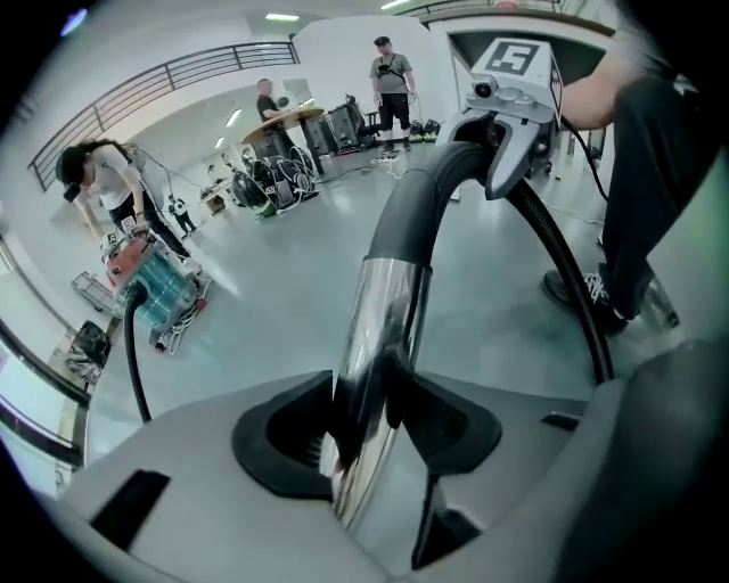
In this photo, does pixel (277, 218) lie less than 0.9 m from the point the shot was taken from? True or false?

False.

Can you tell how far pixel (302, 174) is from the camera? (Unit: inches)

I'd say 47.3 in.

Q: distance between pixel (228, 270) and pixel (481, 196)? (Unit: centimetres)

Somewhere around 134.3 cm.

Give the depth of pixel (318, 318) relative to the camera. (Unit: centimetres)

Close to 43.4 cm.

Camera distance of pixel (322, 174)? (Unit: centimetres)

Around 189.5 cm.

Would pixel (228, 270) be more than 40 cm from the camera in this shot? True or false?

True.

